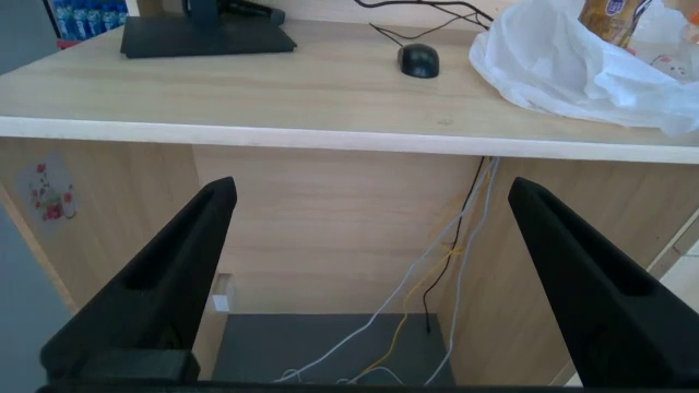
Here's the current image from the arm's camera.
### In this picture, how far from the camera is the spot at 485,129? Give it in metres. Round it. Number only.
0.36

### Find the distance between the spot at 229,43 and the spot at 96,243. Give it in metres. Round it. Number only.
0.39

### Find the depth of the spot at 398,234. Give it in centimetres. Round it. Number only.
103

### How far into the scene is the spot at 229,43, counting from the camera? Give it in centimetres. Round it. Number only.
50

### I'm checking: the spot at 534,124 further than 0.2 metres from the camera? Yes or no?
Yes

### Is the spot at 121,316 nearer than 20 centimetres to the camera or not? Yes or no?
Yes

